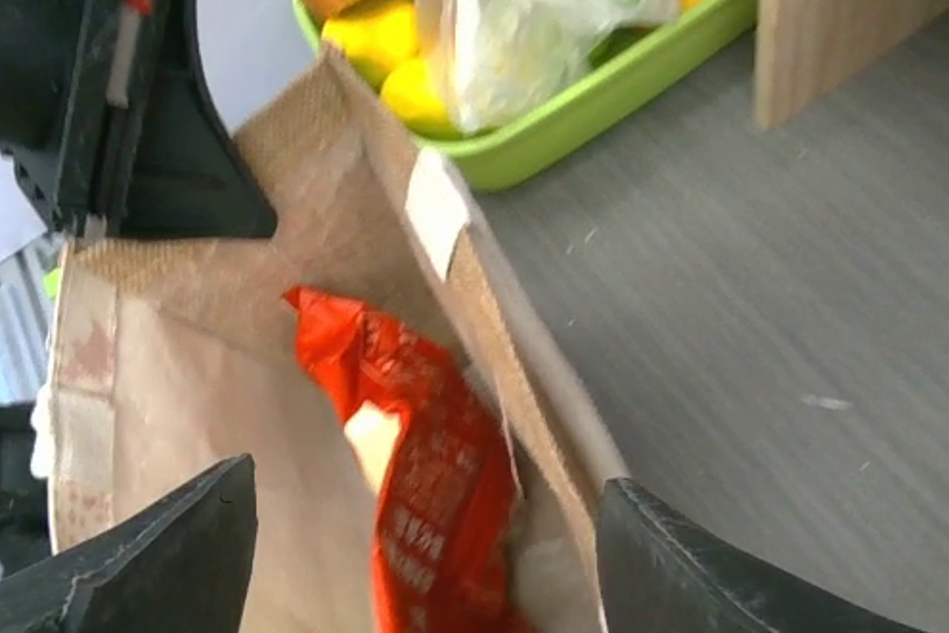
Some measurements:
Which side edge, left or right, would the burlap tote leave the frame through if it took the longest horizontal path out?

Right

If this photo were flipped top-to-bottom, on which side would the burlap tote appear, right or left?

Left

